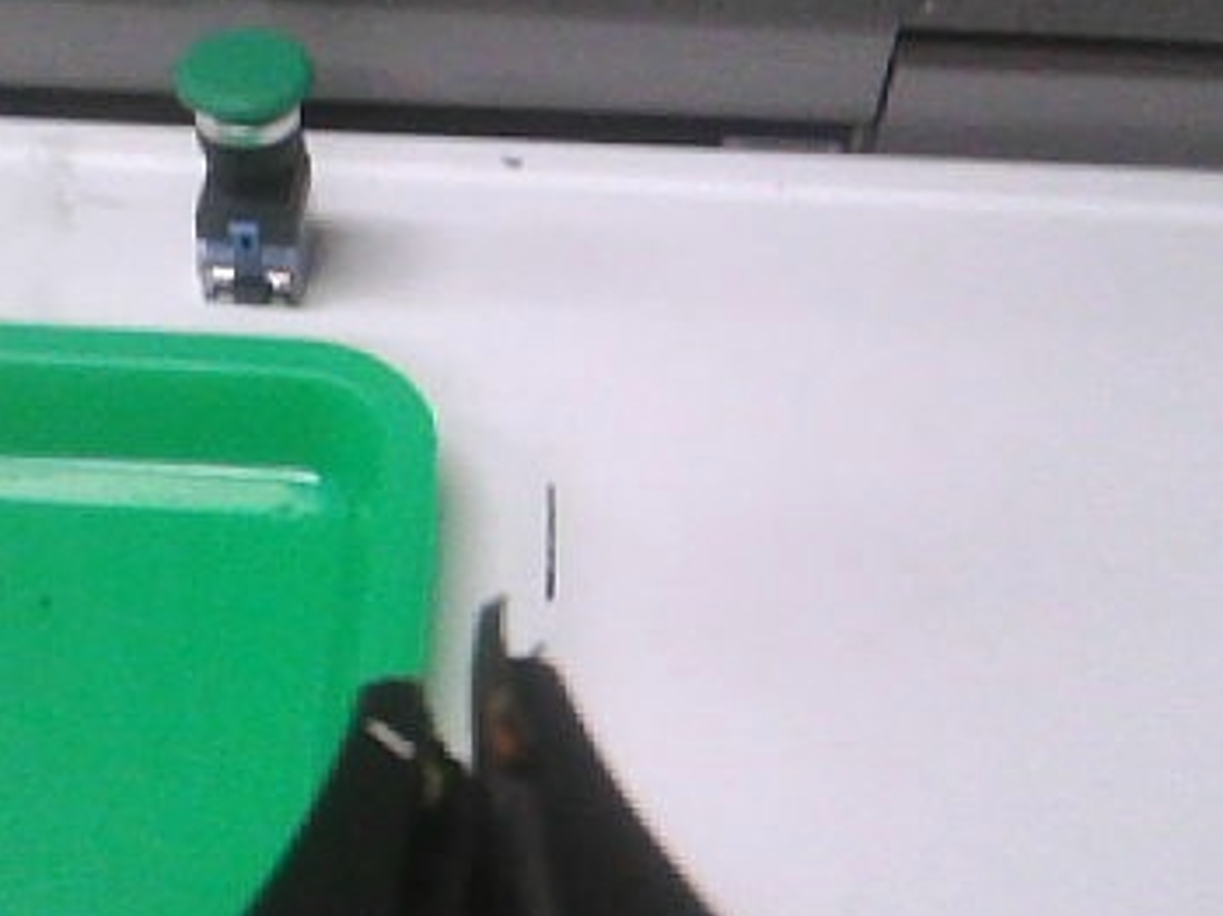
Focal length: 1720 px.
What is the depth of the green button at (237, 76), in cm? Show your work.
Actual size ~ 3.7 cm
Opposite edges: (176, 76), (312, 76)
Size in pixels = 312 - 176 = 136 px
Distance = focal length * actual size / size in pixels = 1720 * 3.7 / 136 = 46.8 cm
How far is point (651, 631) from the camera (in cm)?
42.5
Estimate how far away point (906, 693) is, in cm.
41.3
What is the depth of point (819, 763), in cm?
39.9
